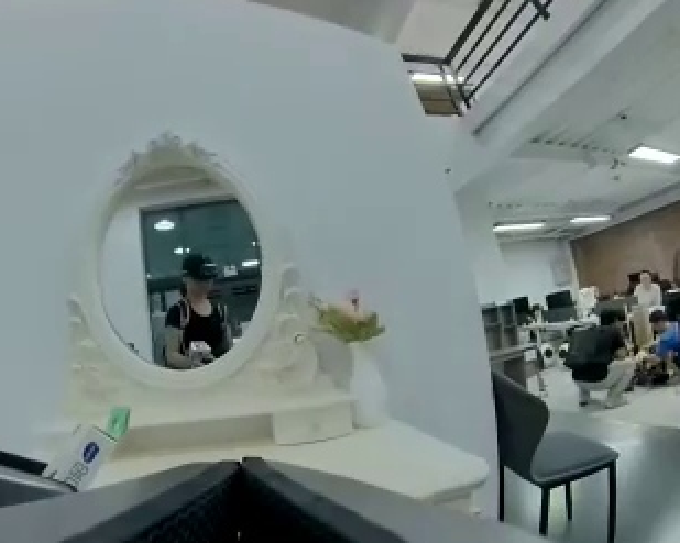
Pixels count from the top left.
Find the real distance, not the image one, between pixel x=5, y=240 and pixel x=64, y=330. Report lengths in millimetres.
about 342 mm
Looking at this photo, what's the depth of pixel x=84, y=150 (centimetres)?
about 73.8 cm
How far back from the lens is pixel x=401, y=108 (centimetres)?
about 112.8 cm
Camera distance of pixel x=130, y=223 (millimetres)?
about 770 mm
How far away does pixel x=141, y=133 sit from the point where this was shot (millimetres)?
about 801 mm
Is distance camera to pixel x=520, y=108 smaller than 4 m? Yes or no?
yes
